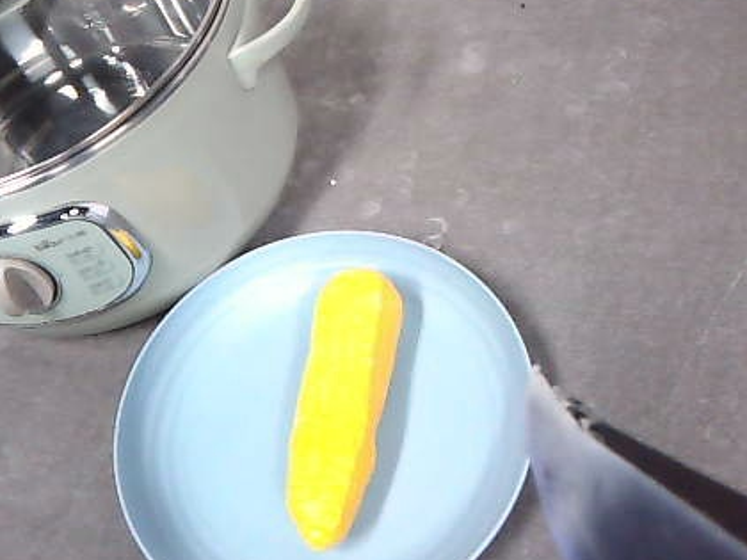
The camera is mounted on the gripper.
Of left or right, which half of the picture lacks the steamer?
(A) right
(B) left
(A) right
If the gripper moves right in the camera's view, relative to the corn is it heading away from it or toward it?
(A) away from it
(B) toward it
(B) toward it
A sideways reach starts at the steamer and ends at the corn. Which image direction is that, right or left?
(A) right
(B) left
(A) right
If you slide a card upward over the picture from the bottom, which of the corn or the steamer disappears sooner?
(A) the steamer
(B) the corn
(B) the corn
